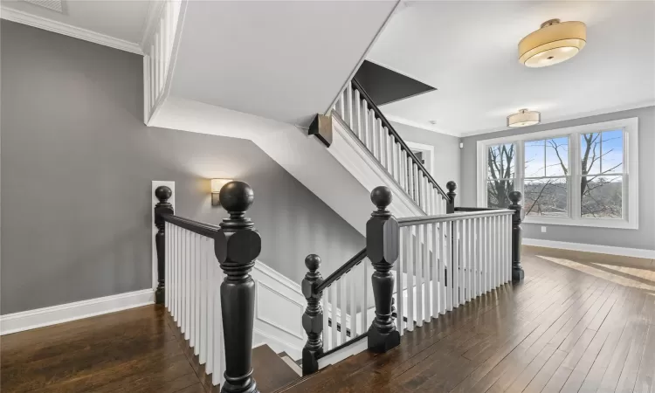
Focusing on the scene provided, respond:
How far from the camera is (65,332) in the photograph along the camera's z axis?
2320 mm

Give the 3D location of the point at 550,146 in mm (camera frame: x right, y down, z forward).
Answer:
(4704, -1059, 6180)

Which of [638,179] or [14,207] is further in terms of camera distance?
[638,179]

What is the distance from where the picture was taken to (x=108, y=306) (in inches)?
106

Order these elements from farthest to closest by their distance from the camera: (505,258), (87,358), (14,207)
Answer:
(505,258)
(14,207)
(87,358)

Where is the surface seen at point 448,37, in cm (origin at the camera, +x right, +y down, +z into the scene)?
(118, -154, 285)

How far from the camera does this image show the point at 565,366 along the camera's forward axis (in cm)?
172

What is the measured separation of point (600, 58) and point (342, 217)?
366 cm

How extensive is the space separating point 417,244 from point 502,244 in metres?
1.61

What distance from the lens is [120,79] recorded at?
2779mm

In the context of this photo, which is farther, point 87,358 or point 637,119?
point 637,119

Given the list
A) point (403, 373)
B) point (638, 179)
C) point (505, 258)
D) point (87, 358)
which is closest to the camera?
point (403, 373)

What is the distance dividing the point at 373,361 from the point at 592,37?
3.63 meters

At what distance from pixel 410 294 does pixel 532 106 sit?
16.2 feet

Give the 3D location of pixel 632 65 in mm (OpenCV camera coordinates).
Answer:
(3710, -1587, 3562)

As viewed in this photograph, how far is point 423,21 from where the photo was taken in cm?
256

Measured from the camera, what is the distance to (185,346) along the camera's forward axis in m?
2.05

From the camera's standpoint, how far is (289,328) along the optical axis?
12.8ft

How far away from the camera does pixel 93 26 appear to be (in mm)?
2518

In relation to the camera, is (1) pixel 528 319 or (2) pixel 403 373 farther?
(1) pixel 528 319

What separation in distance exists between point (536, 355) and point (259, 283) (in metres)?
2.84

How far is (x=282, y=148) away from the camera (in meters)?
3.41

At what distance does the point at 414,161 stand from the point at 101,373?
3533 millimetres
